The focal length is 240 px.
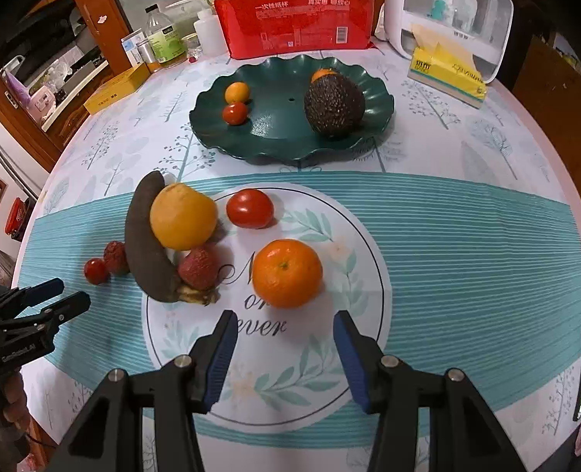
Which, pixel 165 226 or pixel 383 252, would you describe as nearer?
pixel 165 226

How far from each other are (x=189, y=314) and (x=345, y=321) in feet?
0.408

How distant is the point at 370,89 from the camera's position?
0.245 meters

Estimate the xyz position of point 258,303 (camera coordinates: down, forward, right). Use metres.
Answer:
(0.049, 0.166, -0.023)

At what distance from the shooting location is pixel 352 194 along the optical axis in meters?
0.199

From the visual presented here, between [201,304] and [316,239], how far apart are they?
0.101 meters

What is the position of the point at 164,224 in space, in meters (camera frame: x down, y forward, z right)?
(-0.010, 0.151, -0.090)

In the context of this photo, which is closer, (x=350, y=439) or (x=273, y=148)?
(x=350, y=439)

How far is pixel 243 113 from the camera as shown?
0.238 m

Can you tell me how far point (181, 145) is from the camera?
0.838ft

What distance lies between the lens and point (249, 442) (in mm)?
119

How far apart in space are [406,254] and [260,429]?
0.173 metres

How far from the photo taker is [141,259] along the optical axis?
0.516 feet

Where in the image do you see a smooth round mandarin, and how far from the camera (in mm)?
[287,272], 138 mm

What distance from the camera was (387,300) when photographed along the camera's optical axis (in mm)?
157

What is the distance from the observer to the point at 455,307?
0.147 m

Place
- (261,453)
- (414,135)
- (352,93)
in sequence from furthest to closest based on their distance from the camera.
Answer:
(414,135) > (352,93) > (261,453)

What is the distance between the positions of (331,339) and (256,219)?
102mm
